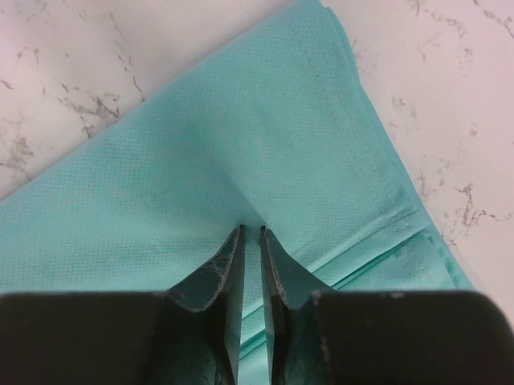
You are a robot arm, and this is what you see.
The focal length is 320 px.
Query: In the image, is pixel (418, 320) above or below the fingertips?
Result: Pixel (418, 320) appears below the fingertips in the image.
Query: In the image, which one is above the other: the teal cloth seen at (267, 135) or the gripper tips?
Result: In the image, the teal cloth seen at (267, 135) is above the gripper tips.
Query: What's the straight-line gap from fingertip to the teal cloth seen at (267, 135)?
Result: I estimate 4.8 cm.
